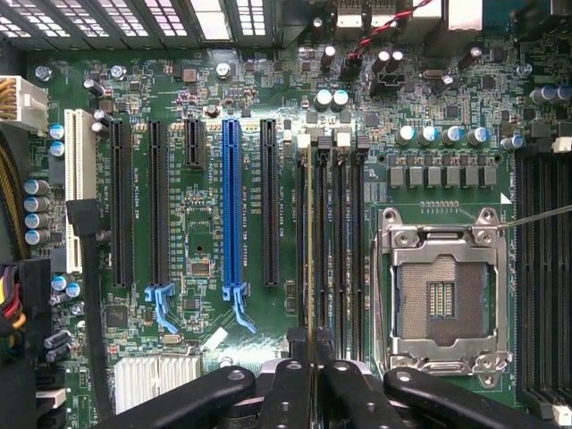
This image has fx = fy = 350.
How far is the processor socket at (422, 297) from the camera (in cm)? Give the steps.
Actual span ≈ 7.7 cm
Edges: (373, 299), (506, 296)
Apparent span = √((506 - 373)² + (299 - 296)²) = 133 px
Distance from the camera = focal length · actual span / apparent span = 350 · 7.7 / 133 = 20.3 cm
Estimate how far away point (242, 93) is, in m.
0.200
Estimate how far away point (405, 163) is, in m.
0.201
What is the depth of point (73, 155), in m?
0.185
